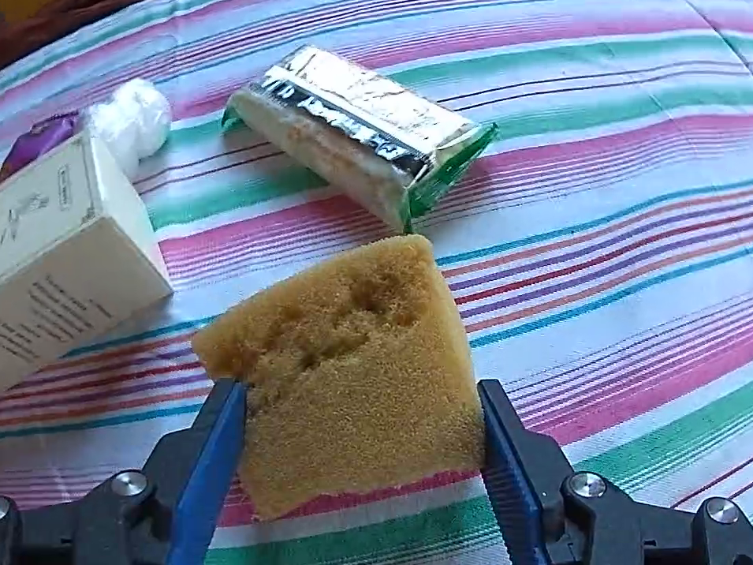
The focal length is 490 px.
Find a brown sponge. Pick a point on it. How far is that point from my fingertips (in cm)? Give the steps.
Where the fingertips would meet: at (358, 393), depth ≈ 12.9 cm
Brown sponge: at (359, 357), depth ≈ 11.0 cm
Forward = object depth − fingertip depth = 11.0 − 12.9 = -1.9 cm
Right of the fingertips ≈ 0.0 cm
Down from the fingertips ≈ -1.4 cm
Distance = √(forward² + right² + down²) = √((-1.9)² + 0.0² + (-1.4)²) = 2.4 cm
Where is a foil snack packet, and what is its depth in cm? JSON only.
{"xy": [367, 129], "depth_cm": 17.2}
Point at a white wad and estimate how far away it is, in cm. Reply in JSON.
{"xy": [134, 121], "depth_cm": 18.2}
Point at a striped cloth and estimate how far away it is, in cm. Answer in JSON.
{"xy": [674, 200], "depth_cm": 16.1}
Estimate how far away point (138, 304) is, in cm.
16.4
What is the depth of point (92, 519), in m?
0.062
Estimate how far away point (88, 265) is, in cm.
13.8
